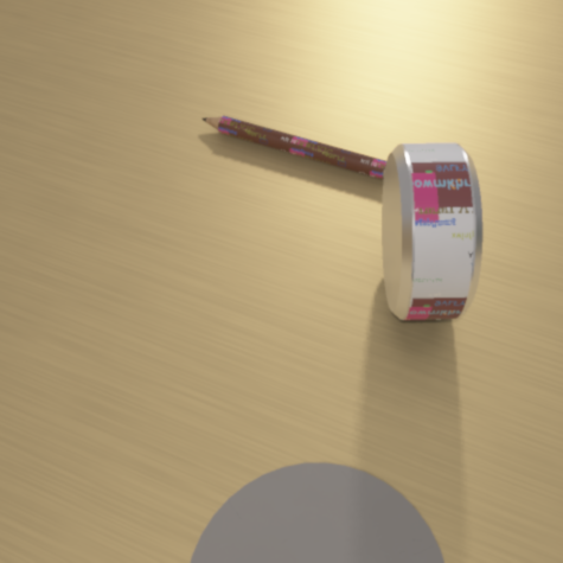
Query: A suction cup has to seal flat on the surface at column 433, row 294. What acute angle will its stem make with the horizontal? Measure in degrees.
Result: ~6°
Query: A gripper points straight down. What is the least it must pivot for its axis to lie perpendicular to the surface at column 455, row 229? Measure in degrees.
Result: ~43°
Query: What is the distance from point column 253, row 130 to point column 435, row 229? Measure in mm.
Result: ~183 millimeters
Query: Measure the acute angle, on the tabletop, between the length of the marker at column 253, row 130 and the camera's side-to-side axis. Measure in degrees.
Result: ~25°
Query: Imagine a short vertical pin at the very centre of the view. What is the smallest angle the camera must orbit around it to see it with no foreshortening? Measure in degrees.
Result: ~51°
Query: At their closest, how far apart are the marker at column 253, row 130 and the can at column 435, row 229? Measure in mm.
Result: ~41 millimeters
